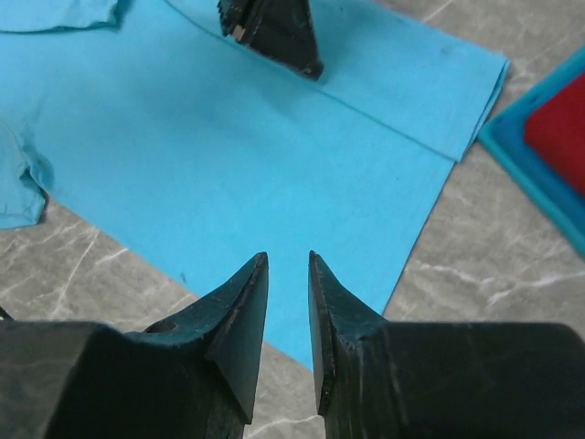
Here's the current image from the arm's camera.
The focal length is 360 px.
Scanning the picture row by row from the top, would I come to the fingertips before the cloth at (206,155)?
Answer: No.
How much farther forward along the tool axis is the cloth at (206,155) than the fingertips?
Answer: That'd be 19.6 centimeters.
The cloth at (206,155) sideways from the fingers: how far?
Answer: 9.0 centimeters to the left, roughly.
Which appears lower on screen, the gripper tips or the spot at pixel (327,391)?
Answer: In the image, the spot at pixel (327,391) appears lower than the gripper tips.
